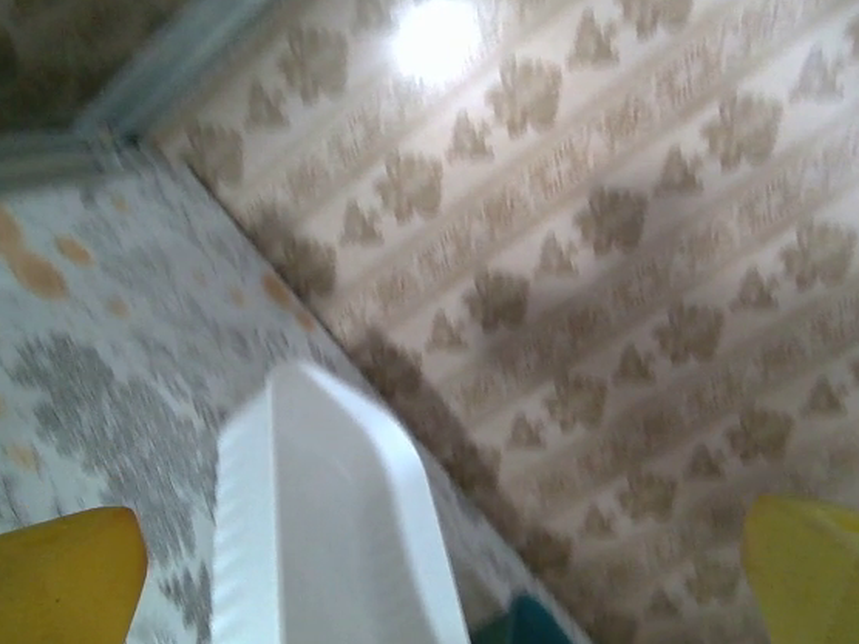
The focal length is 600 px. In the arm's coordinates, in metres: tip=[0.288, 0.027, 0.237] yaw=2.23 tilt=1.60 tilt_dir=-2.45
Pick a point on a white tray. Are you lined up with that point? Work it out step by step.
White tray: pixel (325, 542)
Going straight down, the gripper lands: below the image
Offset right in the image ≈ 0.143 m
Offset up in the image ≈ 0.247 m
Image right, in the arm's axes = (cos(yaw), sin(yaw)) = (cos(2.23), sin(2.23)) = (-0.612, 0.790)
Image up, in the arm's axes = (-sin(yaw), cos(yaw)) = (-0.790, -0.612)
Move = offset right · image right + offset up · image up = 0.143 · (-0.612, 0.790) + 0.247 · (-0.790, -0.612) = (-0.283, -0.038) m
New position = tip + move = (0.288, 0.027) + (-0.283, -0.038) = (0.005, -0.011) m
Distance to move = √((-0.283)² + (-0.038)²) = 0.286 m
Lined up (within 0.02 m)? 0.286 ≥ 0.02, so no
